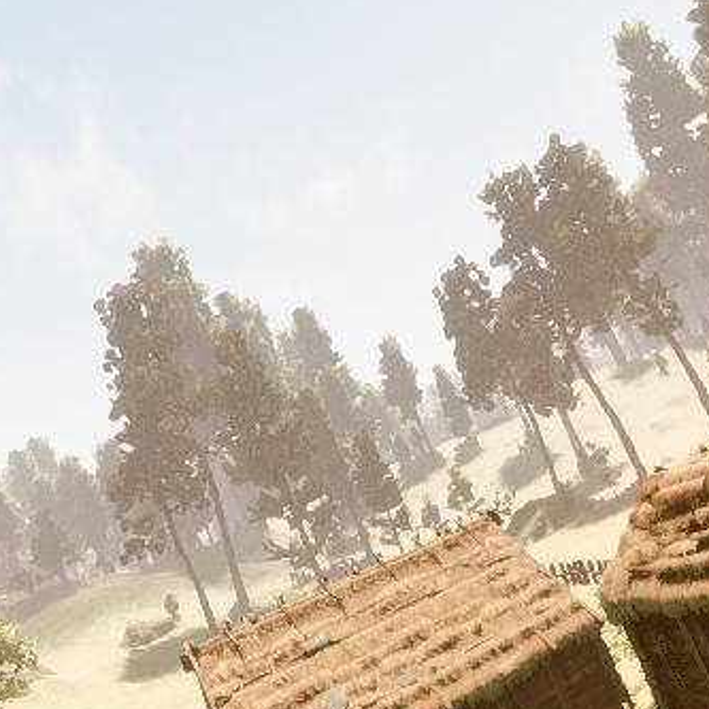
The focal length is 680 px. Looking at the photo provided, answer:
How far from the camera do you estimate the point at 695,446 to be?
72.0m

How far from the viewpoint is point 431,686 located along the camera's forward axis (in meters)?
20.4

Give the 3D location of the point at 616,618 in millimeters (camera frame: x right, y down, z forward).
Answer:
(7552, 7618, 18606)

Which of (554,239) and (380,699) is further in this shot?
(554,239)

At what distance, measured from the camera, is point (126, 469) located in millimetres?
69542

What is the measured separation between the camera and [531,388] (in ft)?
223

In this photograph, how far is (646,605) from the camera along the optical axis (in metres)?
17.4

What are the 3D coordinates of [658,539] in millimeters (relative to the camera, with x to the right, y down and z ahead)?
(8474, 5176, 18035)

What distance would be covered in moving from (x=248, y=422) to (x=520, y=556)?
54.5 meters

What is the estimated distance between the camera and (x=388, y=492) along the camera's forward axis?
76.7 metres

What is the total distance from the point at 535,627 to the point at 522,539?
135ft

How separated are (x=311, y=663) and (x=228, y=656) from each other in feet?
9.42

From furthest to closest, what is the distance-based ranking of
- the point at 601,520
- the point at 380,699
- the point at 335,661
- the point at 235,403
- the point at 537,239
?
the point at 235,403
the point at 537,239
the point at 601,520
the point at 335,661
the point at 380,699

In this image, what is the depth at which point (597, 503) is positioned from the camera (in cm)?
6859

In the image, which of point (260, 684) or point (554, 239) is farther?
point (554, 239)

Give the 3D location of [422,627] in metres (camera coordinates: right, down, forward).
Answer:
(2.36, 9.28, 22.35)

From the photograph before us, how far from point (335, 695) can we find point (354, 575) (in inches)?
197

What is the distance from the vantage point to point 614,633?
101ft

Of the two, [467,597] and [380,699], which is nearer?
[380,699]

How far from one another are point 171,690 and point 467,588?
39.5 meters

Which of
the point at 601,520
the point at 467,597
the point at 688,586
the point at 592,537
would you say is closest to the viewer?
the point at 688,586

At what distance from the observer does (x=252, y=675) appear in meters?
21.5

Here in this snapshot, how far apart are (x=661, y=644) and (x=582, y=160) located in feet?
218
